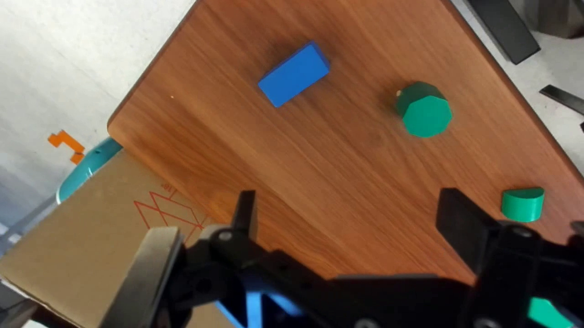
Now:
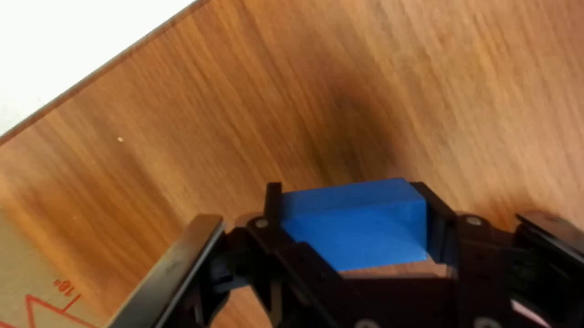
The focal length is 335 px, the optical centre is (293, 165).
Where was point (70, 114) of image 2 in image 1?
[146, 90]
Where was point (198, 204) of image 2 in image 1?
[220, 123]
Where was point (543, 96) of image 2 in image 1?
[383, 15]
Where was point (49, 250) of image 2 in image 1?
[154, 167]
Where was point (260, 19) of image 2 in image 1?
[221, 14]
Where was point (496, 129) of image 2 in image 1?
[364, 40]
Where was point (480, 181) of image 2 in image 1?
[366, 73]
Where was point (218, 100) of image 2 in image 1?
[214, 63]
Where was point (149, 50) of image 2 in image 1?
[172, 45]
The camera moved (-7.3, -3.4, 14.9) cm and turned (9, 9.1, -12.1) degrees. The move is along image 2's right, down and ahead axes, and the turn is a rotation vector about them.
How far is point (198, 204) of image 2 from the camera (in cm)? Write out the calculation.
In image 1: (220, 123)
Lens distortion: small
Corrected for the turn = (220, 123) rotated by (-9, -9.1, 12.1) degrees = (169, 154)
Disparity in y = 154 - 204 = -50 px
Pixels from centre = 154 - 165 = -11 px
Depth = (focal length · move down - pixels from centre · move ahead) / disparity = (335 · (-3.4) - (-11) · 14.9) / (-50) = (-1139 - (-163.9)) / (-50) = -975.1 / (-50) = 19.5 cm
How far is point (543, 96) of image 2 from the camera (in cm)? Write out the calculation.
In image 1: (383, 15)
Lens distortion: small
Corrected for the turn = (383, 15) rotated by (-9, -9.1, 12.1) degrees = (347, 93)
Disparity in x = 347 - 543 = -196 px
Pixels from centre = 347 - 293 = 54 px
Depth = (focal length · move right - pixels from centre · move ahead) / disparity = (335 · (-7.3) - 54 · 14.9) / (-196) = (-2445.5 - 804.6) / (-196) = -3250.1 / (-196) = 16.6 cm
